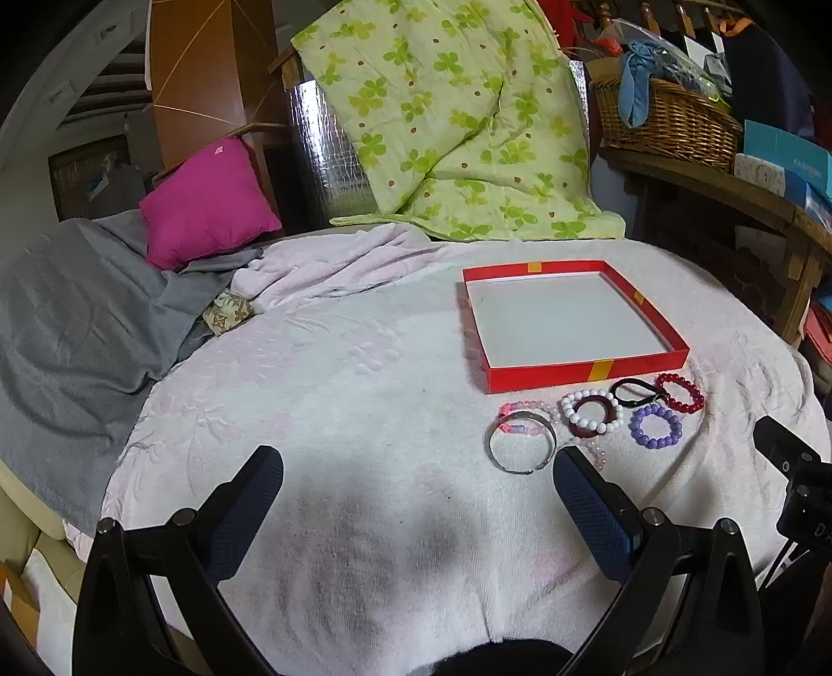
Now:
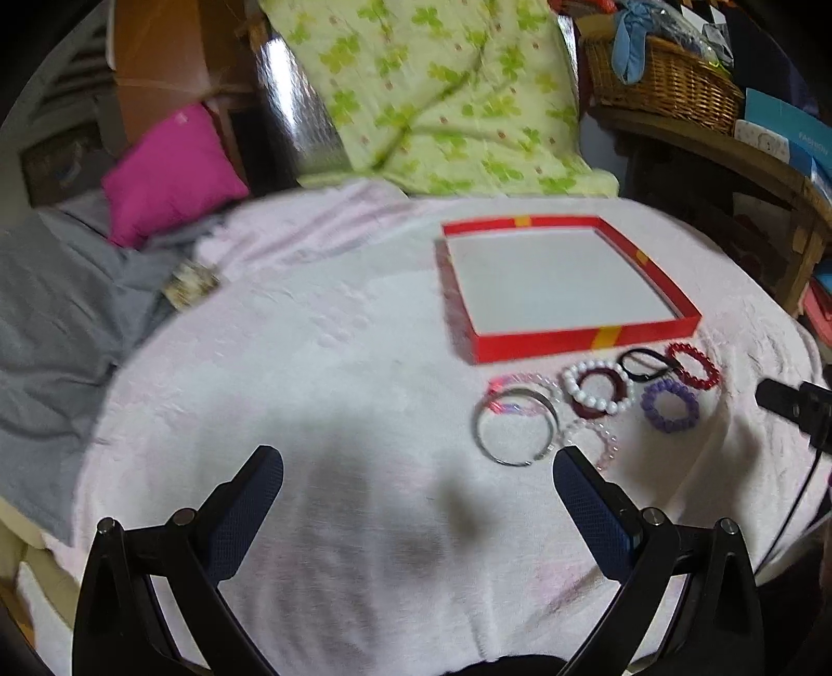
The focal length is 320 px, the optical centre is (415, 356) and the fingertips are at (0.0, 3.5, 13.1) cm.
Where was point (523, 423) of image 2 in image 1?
[527, 440]
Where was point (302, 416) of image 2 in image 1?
[341, 431]
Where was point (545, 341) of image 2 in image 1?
[548, 373]
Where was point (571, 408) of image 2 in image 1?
[567, 429]
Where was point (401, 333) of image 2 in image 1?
[427, 366]
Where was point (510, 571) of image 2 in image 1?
[513, 558]
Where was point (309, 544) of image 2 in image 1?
[345, 534]
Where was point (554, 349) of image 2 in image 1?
[555, 381]
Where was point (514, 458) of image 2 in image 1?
[519, 467]
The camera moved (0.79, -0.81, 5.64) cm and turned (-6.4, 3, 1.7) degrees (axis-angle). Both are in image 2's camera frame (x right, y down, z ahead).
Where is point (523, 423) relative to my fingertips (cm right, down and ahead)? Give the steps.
Same point in image 1: (527, 440)
Lens distortion: too large to triangulate
Depth ~ 23.3 cm
Right of the camera ~ 8.3 cm
Down from the camera ~ 5.1 cm
Offset = (right, down, depth) - fingertips = (8.3, 5.1, 23.3) - (0.0, 3.5, 13.1) = (8.3, 1.6, 10.2) cm
Between the fingers? no
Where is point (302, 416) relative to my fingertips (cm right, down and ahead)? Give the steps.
Same point in image 1: (341, 431)
Lens distortion: too large to triangulate
Depth ~ 26.6 cm
Right of the camera ~ -10.0 cm
Down from the camera ~ 5.2 cm
Offset = (right, down, depth) - fingertips = (-10.0, 5.2, 26.6) - (0.0, 3.5, 13.1) = (-10.0, 1.7, 13.5) cm
Between the fingers? no
